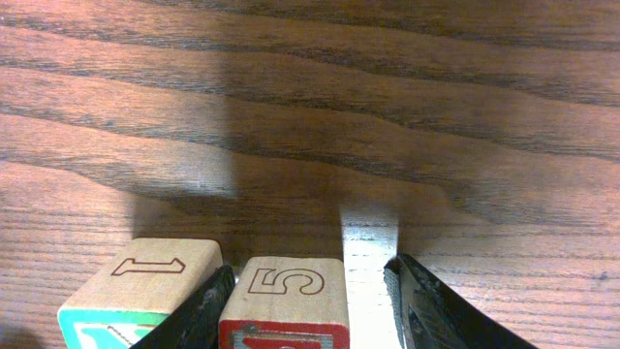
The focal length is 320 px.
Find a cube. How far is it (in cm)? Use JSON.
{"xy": [285, 310], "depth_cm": 7.3}
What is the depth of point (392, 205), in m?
0.089
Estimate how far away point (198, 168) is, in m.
0.090
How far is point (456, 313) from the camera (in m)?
0.061
